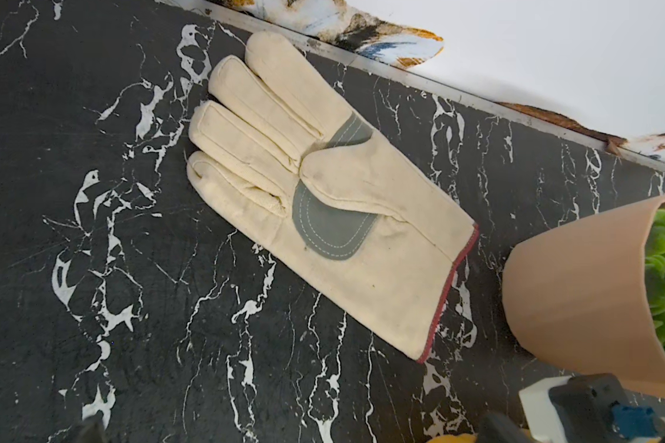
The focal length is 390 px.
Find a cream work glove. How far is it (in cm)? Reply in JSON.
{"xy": [303, 176], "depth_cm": 28.8}
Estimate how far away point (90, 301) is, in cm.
23.7
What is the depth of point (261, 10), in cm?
33.4
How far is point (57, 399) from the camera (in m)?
0.222
